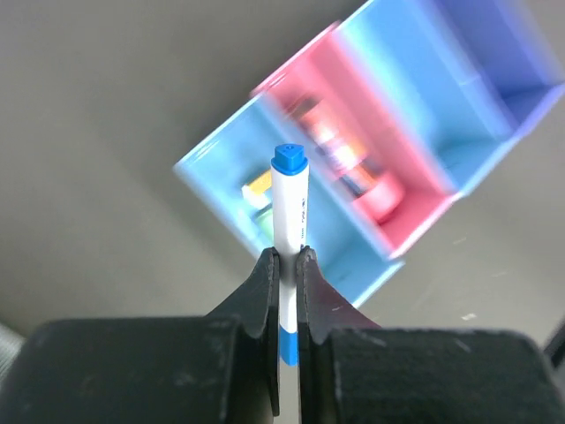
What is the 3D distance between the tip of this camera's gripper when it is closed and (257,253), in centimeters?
16.7

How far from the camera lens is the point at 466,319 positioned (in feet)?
1.278

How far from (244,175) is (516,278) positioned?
13.58 inches

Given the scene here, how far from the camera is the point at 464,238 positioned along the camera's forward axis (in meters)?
0.379

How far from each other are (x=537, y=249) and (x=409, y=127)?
0.230 meters

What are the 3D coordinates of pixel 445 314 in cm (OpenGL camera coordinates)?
(17.6, -11.3, -38.1)

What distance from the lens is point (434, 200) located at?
29.1 cm

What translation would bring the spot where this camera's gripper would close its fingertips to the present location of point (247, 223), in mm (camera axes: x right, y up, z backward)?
(-36, 10, -159)

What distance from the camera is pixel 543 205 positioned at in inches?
15.97

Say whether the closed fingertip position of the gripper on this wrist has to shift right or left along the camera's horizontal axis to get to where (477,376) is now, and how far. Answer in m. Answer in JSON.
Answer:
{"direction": "right", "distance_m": 0.016}

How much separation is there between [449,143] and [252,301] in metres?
0.332

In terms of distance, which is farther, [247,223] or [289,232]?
[247,223]

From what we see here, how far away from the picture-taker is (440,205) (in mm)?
280

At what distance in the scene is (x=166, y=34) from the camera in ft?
0.919

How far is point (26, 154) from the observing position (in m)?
0.261

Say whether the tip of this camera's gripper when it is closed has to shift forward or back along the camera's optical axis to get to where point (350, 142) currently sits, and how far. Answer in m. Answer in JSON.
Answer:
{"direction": "forward", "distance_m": 0.134}

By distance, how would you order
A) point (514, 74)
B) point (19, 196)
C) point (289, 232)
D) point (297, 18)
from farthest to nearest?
point (514, 74) > point (297, 18) > point (19, 196) > point (289, 232)

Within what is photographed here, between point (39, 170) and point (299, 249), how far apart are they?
0.785 feet

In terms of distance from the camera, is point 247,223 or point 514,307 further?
point 514,307

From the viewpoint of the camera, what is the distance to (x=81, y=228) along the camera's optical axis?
27.6 centimetres

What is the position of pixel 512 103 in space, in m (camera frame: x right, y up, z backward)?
(0.223, 0.108, -0.337)

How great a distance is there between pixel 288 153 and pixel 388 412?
94 millimetres

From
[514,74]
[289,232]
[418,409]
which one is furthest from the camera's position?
[514,74]

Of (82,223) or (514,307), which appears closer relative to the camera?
(82,223)

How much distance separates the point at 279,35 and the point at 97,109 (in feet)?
0.544

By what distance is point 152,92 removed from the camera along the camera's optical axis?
28.1 cm

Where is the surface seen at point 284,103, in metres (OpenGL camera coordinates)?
(-0.002, 0.097, -0.306)
